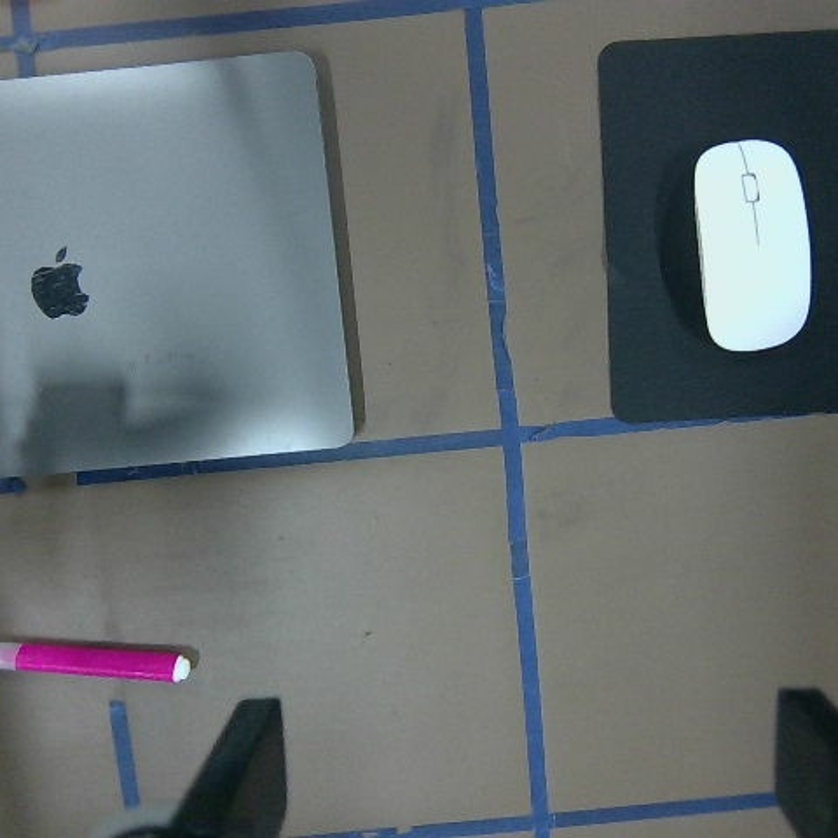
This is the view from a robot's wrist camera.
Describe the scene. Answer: A brown surface is divided into a grid by strips of blue tape. A closed silver laptop lies at the upper left with a pink marker below it, and a white mouse rests on a black pad at the upper right. Dark gripper fingers show at the bottom edge.
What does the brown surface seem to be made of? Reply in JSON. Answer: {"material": "cardboard"}
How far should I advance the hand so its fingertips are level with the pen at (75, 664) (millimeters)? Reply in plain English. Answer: Depth-wise, along the approach, the pen at (75, 664) lies in front of the fingers by 297 mm.
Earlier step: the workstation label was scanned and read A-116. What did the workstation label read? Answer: It read A-116.
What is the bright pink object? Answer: It looks like a marker pen with a white tip at one end.
